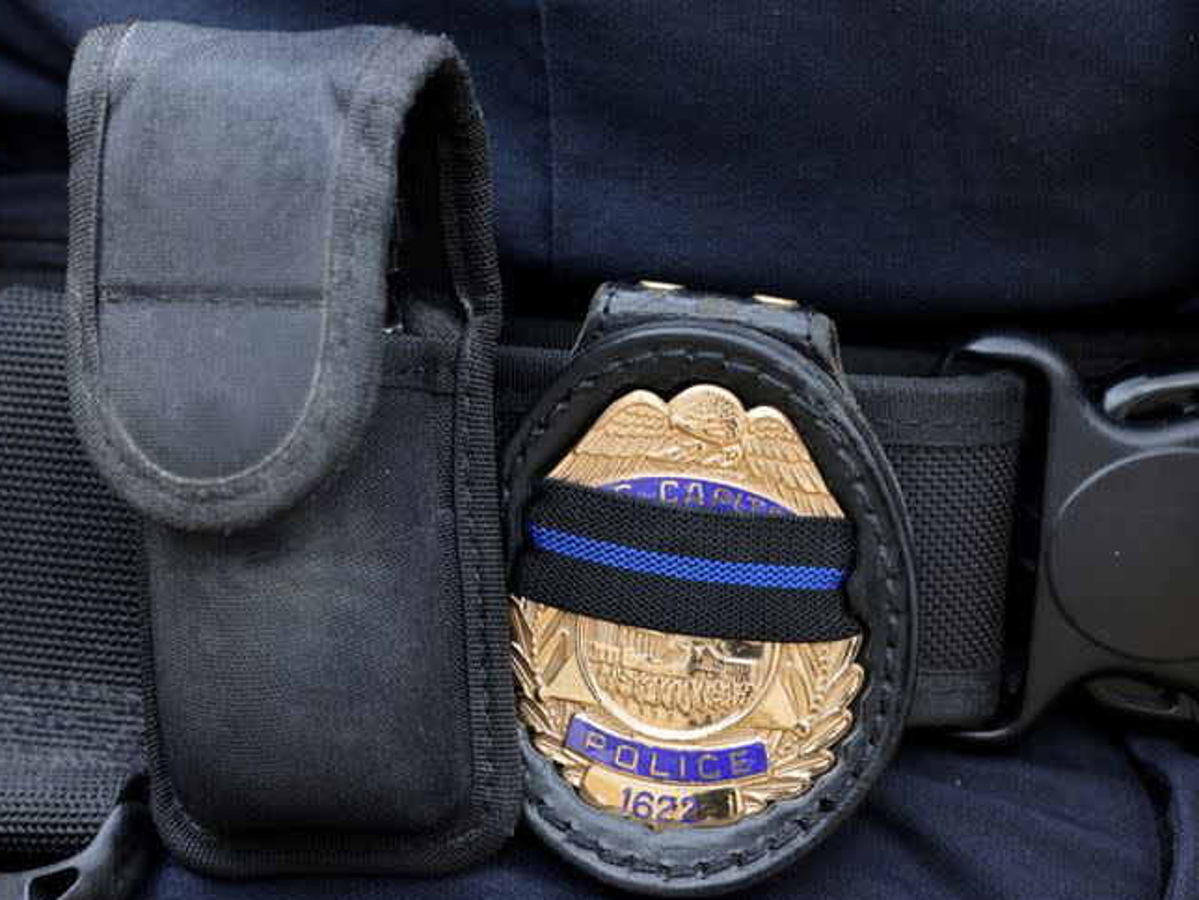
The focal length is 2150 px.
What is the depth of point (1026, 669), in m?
0.342
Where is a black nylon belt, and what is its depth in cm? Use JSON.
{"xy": [92, 584], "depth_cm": 35.7}
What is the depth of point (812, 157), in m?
0.335
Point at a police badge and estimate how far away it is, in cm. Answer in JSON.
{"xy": [700, 595], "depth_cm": 32.5}
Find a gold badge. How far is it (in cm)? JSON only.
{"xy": [671, 682], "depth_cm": 33.0}
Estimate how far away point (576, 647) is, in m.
0.333
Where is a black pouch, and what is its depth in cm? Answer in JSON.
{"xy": [298, 435], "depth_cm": 30.0}
